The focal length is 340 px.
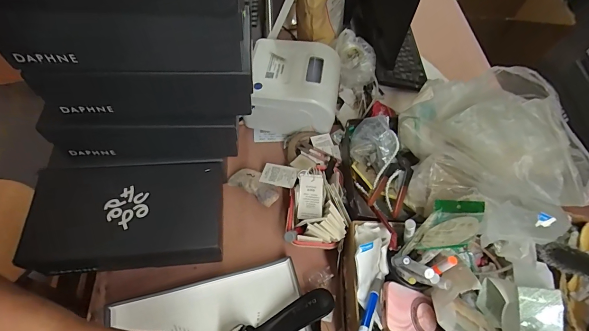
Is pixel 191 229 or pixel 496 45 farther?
pixel 496 45

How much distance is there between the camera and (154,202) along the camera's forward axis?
561 millimetres

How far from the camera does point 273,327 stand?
0.523 m

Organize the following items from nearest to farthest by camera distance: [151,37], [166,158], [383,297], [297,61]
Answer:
[151,37], [383,297], [166,158], [297,61]

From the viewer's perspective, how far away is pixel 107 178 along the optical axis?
0.571 meters

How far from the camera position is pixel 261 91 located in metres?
0.664

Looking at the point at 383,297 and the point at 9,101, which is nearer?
the point at 383,297

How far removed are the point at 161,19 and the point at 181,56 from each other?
0.058m

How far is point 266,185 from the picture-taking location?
2.188 ft

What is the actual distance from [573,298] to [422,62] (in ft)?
2.011

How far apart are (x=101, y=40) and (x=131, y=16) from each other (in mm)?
52

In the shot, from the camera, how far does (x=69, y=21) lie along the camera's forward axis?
369mm

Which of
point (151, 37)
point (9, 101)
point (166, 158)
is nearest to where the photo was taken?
point (151, 37)

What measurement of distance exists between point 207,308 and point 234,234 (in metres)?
0.134

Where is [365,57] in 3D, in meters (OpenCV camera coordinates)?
(0.167, -0.252, 0.782)

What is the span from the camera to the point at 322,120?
0.702 m

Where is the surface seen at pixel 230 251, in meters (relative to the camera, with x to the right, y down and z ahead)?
(-0.117, 0.158, 0.615)

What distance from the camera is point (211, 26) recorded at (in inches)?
15.99

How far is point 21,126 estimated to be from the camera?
1.518m

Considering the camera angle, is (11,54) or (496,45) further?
(496,45)

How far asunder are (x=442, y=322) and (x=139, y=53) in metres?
0.545

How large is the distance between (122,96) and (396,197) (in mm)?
465

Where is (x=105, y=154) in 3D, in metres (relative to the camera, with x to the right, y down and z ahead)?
(-0.325, -0.019, 0.574)
